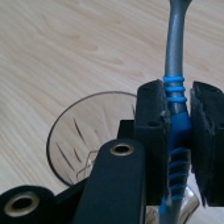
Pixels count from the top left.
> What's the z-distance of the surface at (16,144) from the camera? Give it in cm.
33 cm
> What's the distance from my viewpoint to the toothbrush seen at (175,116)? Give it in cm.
10 cm
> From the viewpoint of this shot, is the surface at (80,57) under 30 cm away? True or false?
False
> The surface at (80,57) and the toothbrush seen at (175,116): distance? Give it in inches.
13 in
